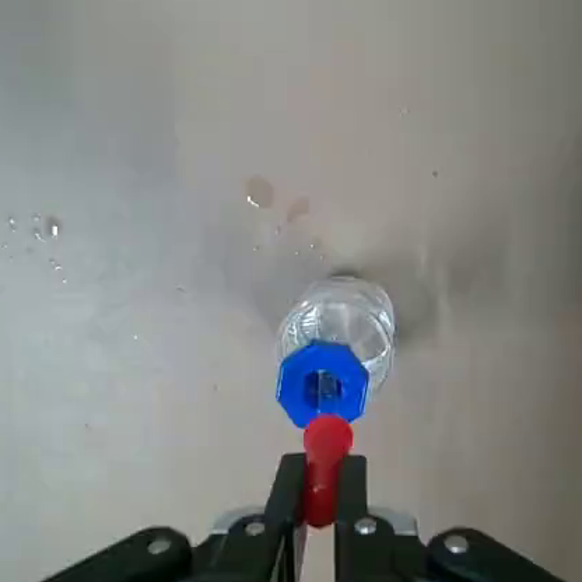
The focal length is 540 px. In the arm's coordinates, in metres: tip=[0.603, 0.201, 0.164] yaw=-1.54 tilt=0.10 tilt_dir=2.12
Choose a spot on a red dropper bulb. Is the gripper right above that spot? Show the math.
Red dropper bulb: pixel (328, 435)
Going straight down, the gripper lands at: (346, 409)
Error right in the picture: about 0.000 m
Error up in the picture: about 0.011 m (measured in the arm's xy plane; from this camera angle, the point appears below the landing spot)
Picture right, in the arm's axes = (cos(yaw), sin(yaw)) = (cos(-1.54), sin(-1.54)) = (0.031, -1.000)
Picture up, in the arm's axes = (-sin(yaw), cos(yaw)) = (1.000, 0.031)
Move = error right * picture right + error up * picture up = 0.000 * (0.031, -1.000) + 0.011 * (1.000, 0.031) = (0.011, 0.000) m
Goal = tip + move = (0.603, 0.201) + (0.011, 0.000) = (0.614, 0.201) m
Length of the move = sqrt(0.011^2 + 0.000^2) = 0.011 m
Lined up (within 0.02 m)? 0.011 < 0.02, so yes
